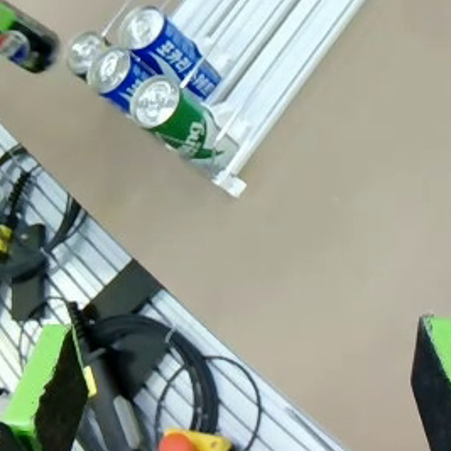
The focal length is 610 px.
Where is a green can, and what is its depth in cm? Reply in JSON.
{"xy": [164, 108], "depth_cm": 54.6}
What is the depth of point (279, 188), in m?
0.635
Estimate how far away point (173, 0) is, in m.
0.789
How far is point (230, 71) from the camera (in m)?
0.701
